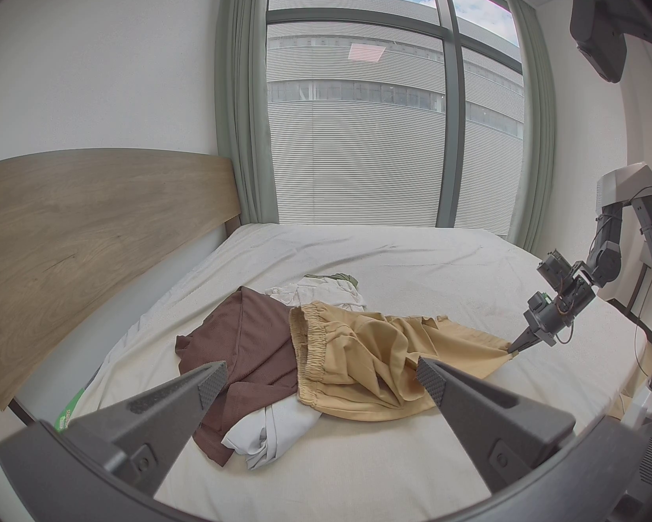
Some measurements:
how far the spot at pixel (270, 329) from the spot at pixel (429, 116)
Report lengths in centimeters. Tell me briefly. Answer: I get 178.0cm.
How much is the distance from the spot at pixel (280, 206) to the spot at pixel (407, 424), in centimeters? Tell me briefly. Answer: Somewhere around 145.0cm.
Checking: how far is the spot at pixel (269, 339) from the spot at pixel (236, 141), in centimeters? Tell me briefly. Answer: About 128.2cm apart.
